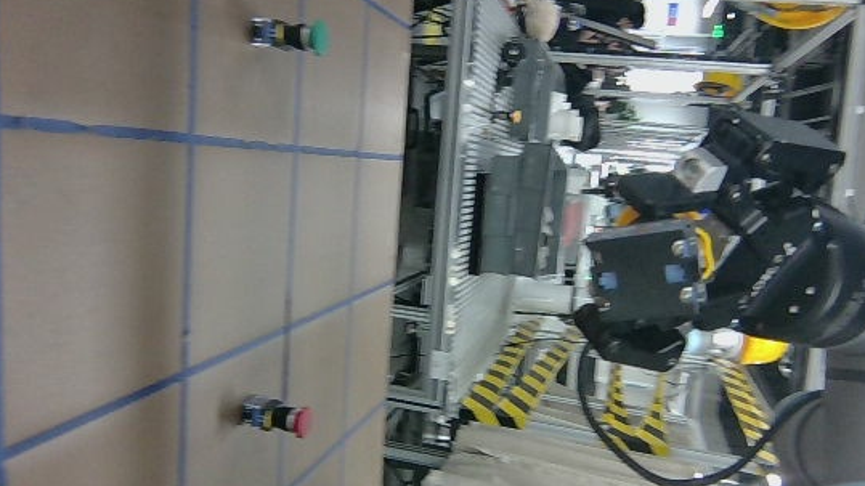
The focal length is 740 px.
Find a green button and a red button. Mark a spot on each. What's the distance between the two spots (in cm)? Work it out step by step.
Green button: at (289, 32), depth ≈ 83.1 cm
Red button: at (273, 419), depth ≈ 89.2 cm
Gap across the image ≈ 44.6 cm
Depth gap = 89.2 − 83.1 = 6.1 cm
Total distance = √(gap across the image² + depth gap²) = √(44.6² + 6.1²) = 45.0 cm
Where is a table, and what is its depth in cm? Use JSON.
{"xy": [69, 275], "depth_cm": 59.2}
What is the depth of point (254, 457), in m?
0.960
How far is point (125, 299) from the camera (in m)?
0.664
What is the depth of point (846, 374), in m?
0.445
